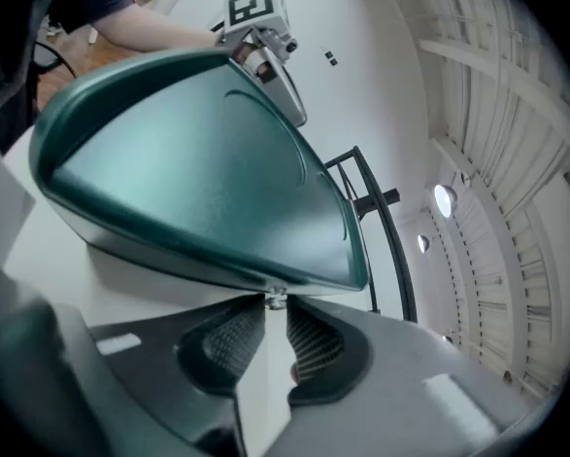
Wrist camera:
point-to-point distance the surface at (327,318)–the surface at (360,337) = 0.9 in
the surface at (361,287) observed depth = 6.1 in
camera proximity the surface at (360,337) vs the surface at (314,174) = the surface at (360,337)
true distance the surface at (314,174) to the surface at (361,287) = 5.4 in
